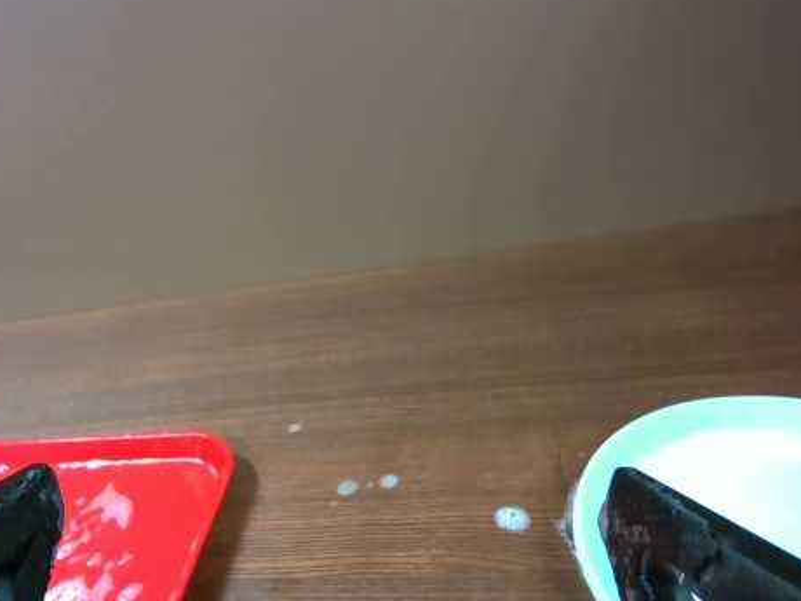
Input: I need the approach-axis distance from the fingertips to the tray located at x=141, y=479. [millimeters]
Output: 222 millimeters
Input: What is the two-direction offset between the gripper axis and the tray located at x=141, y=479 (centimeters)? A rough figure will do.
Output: Left 13 centimeters and down 21 centimeters
